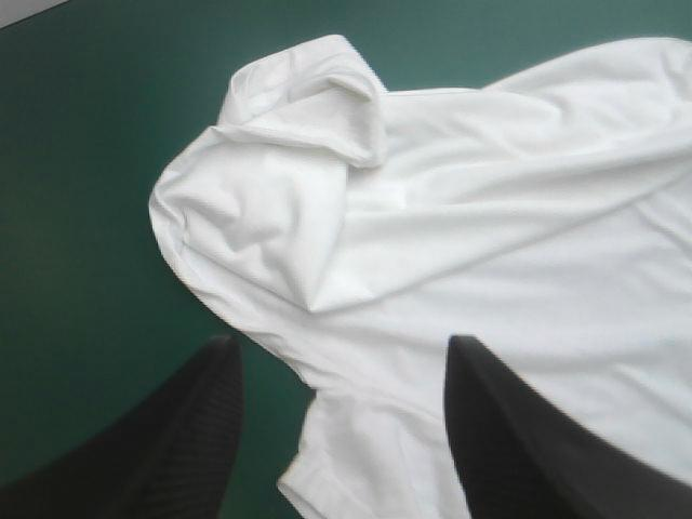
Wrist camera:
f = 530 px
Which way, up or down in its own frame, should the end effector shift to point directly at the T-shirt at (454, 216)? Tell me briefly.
The gripper should go down.
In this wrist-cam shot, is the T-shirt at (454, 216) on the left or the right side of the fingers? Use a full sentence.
To bring the tool in line with the T-shirt at (454, 216), nudge it right.
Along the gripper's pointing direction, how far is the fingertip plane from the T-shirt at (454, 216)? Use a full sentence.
For the fingertips to be even with the T-shirt at (454, 216), the arm must advance 25.2 centimeters.
